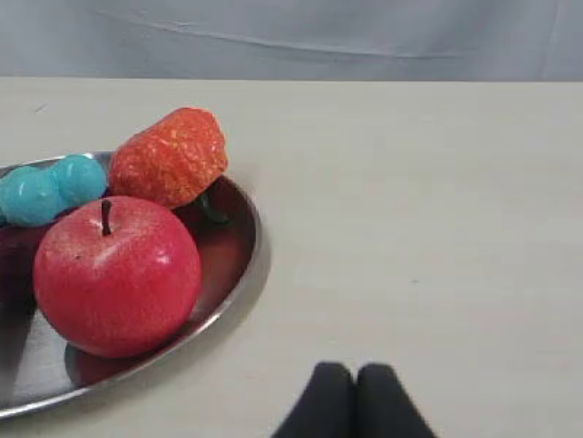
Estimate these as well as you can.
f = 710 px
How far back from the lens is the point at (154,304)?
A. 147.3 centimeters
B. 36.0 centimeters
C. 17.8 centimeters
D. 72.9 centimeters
B
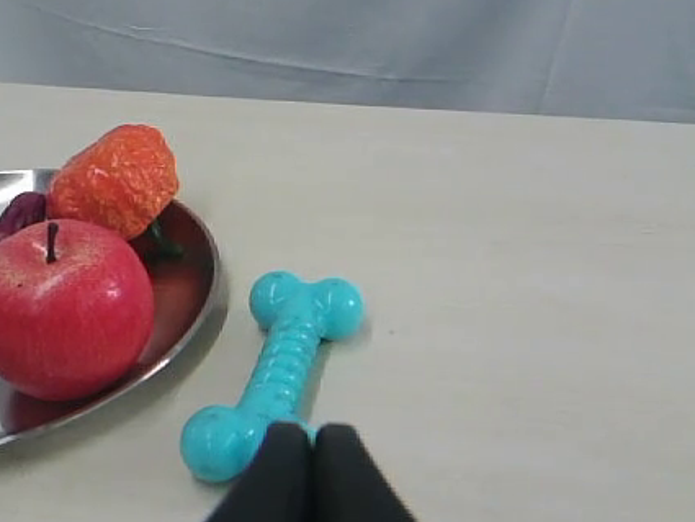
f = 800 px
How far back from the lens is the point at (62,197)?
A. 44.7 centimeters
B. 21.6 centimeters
A
